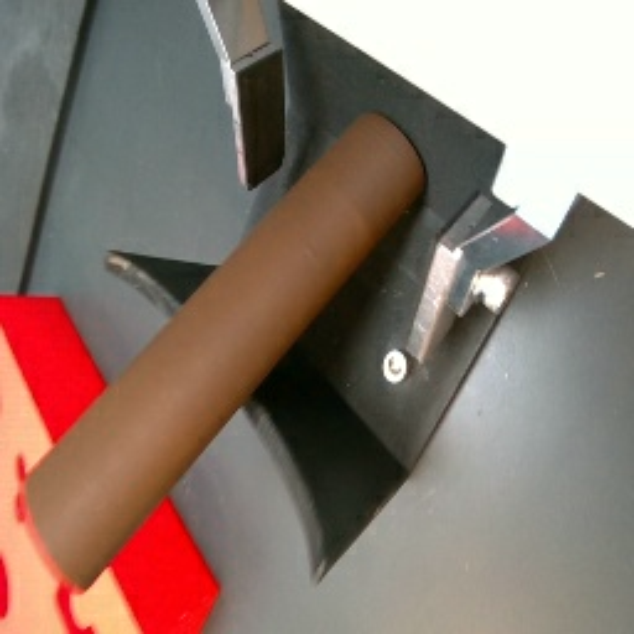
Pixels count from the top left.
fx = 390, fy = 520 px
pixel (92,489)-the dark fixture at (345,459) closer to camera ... pixel (92,489)
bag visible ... no
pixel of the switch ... can't see any switch
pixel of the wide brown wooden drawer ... no wide brown wooden drawer in view
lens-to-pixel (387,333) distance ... 16.2 cm
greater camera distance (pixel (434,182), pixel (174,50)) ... pixel (174,50)
